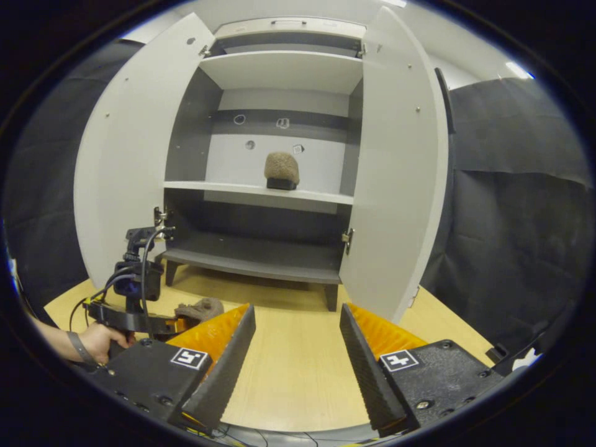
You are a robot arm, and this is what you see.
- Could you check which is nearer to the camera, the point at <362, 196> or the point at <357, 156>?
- Going with the point at <362, 196>.
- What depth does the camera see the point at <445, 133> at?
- The point at <445, 133> sits about 13.4 centimeters away.
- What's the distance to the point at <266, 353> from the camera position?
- It's about 29.7 centimeters away.
